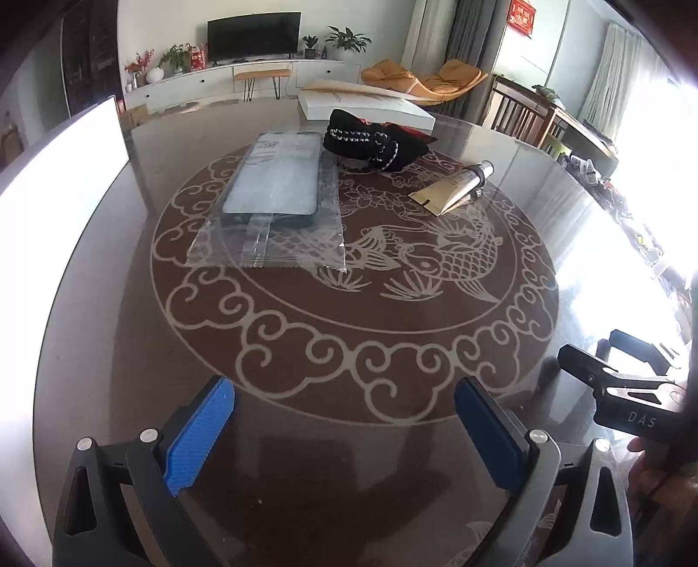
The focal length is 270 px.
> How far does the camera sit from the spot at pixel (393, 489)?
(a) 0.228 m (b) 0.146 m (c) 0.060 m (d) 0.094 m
d
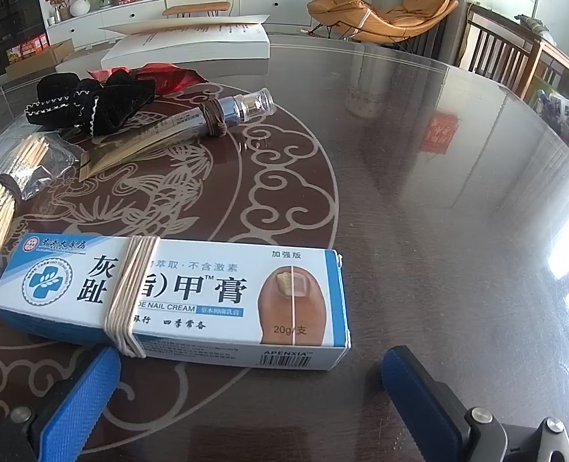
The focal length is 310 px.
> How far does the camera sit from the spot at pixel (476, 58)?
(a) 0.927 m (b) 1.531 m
b
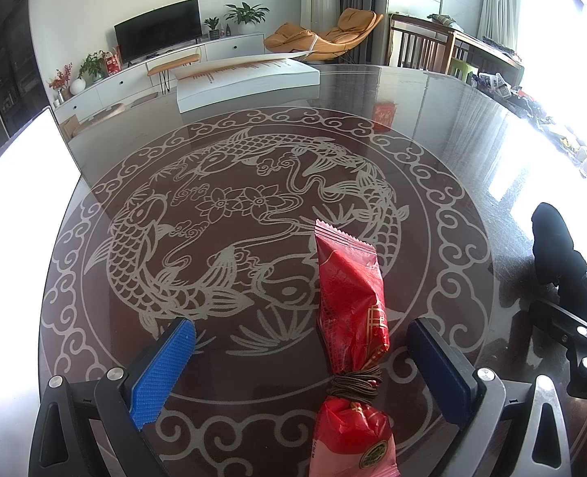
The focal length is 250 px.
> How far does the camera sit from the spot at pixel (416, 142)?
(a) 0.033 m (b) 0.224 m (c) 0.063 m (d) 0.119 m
b
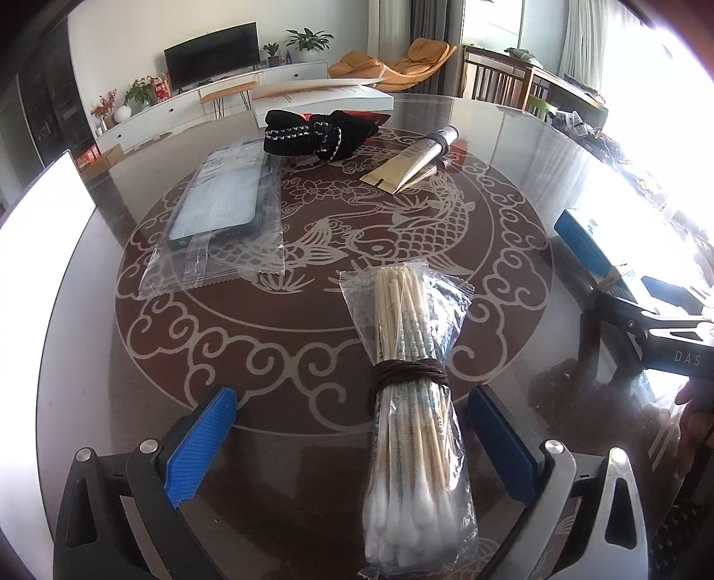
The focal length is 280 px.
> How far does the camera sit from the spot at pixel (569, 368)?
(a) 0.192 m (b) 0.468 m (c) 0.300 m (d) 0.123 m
d
